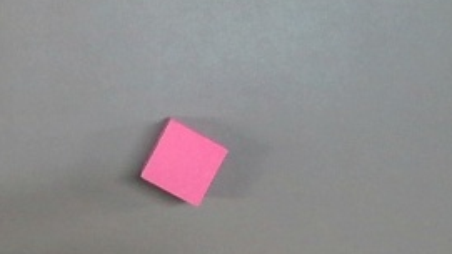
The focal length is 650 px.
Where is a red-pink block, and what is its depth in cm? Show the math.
Pixel: (185, 159)
Edge pixels: (155, 148), (214, 177)
Apparent size = √((214 − 155)² + (177 − 148)²) = 66 px
True size ≈ 5.9 cm
Depth = focal length × true size / apparent size = 650 × 5.9 / 66 = 58.1 cm
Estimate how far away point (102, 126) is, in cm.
64.1
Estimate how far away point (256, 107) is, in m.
0.640
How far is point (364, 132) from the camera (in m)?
0.644
